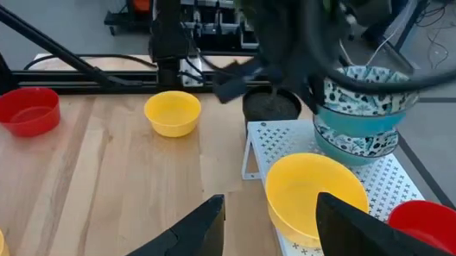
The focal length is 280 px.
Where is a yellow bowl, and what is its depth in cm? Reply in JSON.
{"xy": [172, 107], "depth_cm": 64.2}
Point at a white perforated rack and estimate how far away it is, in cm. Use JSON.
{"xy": [279, 138], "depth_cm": 44.0}
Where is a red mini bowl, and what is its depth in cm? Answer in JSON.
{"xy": [26, 109], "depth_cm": 60.1}
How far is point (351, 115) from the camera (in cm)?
31.6
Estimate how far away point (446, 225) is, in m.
0.332
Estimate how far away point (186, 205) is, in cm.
49.9
